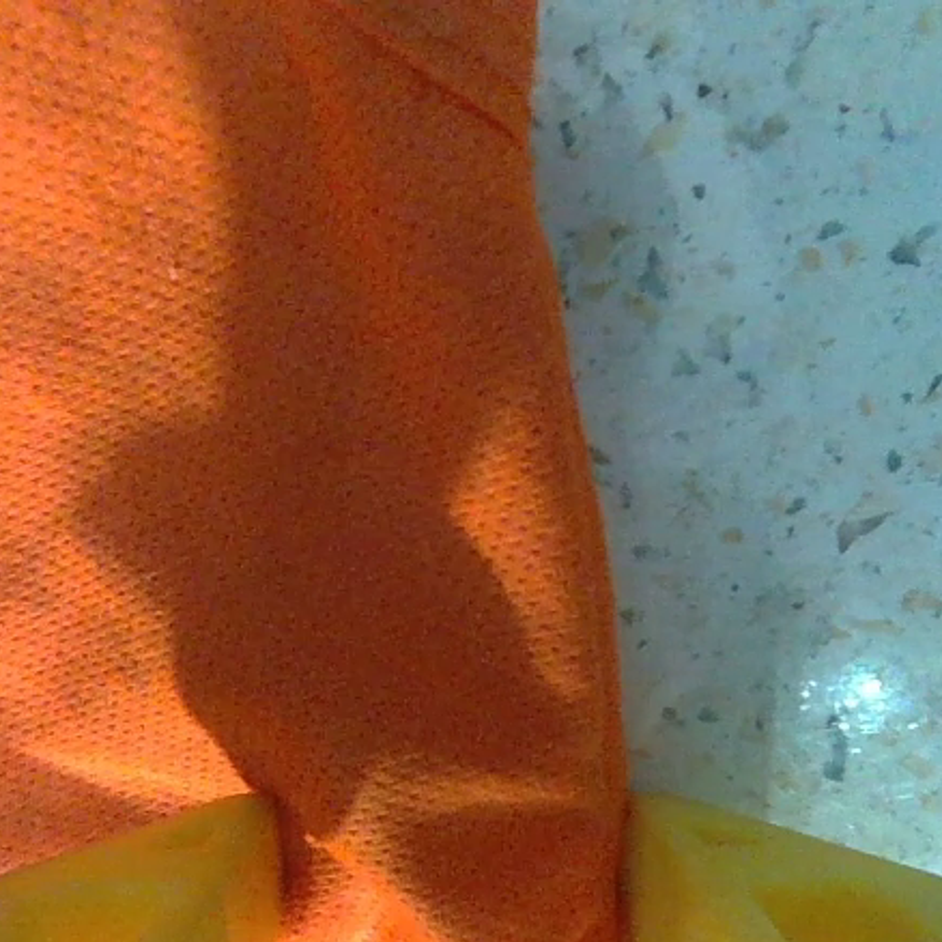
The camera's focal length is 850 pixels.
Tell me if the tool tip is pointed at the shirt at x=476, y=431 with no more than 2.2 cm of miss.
no

